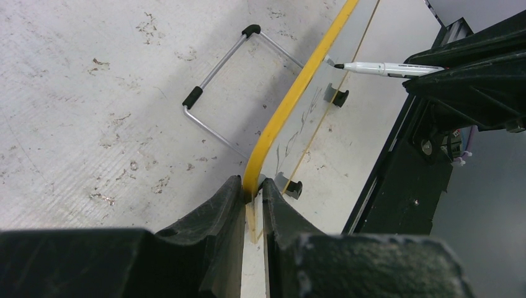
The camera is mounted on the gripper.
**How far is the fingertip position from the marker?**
13.1 cm

